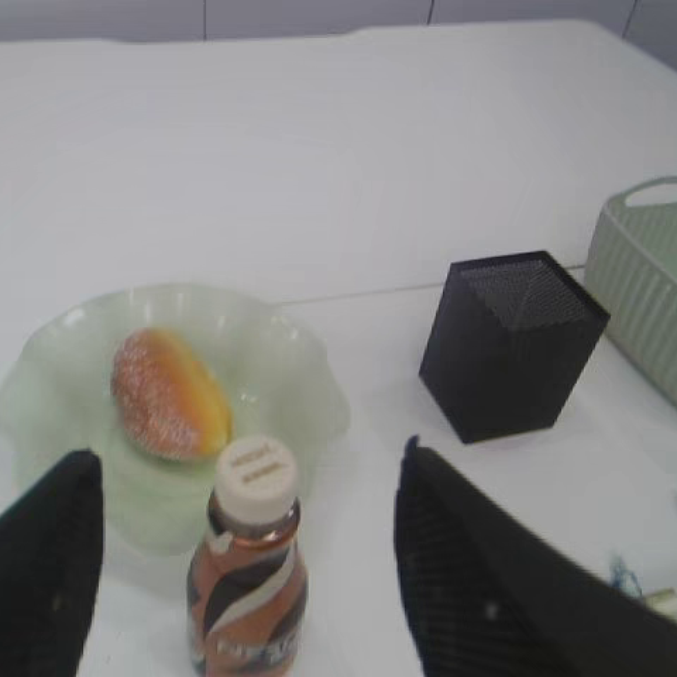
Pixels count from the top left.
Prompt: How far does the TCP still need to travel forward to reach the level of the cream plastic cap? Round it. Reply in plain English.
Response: Roughly 12 cm.

